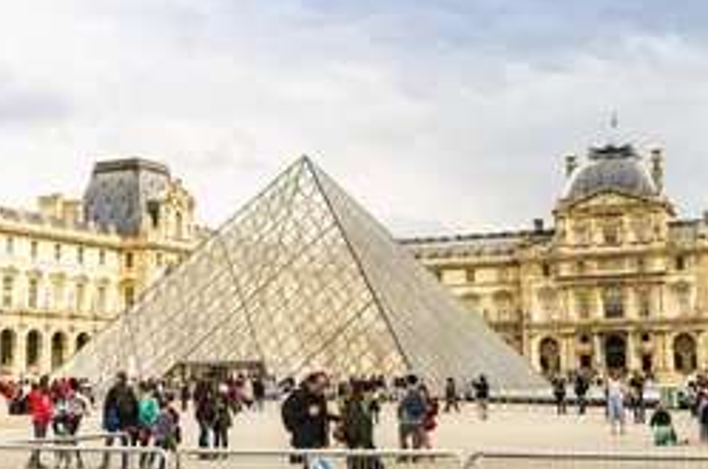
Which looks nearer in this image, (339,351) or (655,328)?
(339,351)

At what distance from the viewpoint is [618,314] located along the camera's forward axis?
8108 cm

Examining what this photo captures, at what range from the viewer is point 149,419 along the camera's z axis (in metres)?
15.3

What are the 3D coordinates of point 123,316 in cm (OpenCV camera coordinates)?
(-702, 252, 3675)

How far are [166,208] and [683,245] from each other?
1314 inches

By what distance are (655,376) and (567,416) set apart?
4486cm

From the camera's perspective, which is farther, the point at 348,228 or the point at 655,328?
the point at 655,328

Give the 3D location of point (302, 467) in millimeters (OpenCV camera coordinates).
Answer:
(-340, 1511, 7968)

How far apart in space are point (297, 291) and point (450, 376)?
5.24 meters

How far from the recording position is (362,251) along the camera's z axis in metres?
37.0

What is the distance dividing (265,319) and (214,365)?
2003mm

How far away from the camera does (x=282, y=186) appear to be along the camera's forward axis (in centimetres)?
4033

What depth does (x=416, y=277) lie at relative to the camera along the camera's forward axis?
40006 millimetres

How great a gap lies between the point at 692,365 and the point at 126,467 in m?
76.1

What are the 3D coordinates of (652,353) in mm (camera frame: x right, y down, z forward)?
(18879, 7574, 80083)

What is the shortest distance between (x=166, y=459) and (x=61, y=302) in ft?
219

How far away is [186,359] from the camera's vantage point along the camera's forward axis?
34256 mm

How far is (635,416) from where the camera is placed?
31.4 m

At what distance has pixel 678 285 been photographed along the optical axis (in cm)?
8028

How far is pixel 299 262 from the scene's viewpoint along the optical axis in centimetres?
3696
